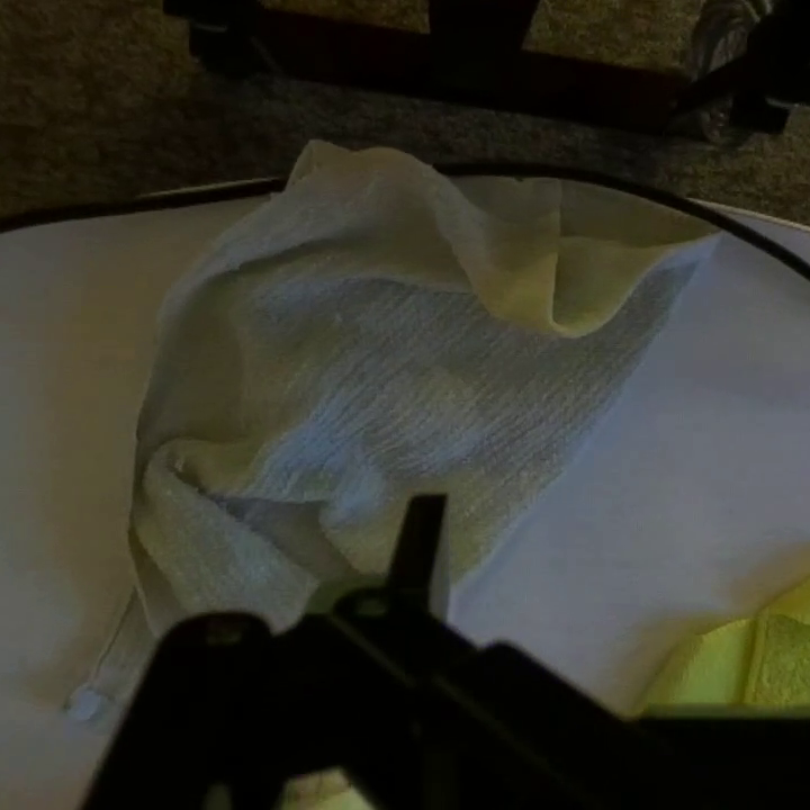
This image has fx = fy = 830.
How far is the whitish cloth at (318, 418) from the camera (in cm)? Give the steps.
Real size ≈ 18.6 cm
Edge pixels: (162, 308), (494, 544)
Apparent size = √((494 − 162)² + (544 − 308)²) = 407 px
Distance = focal length × real size / apparent size = 830 × 18.6 / 407 = 37.9 cm
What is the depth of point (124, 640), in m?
0.399
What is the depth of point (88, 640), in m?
0.398
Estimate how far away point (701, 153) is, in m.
1.074
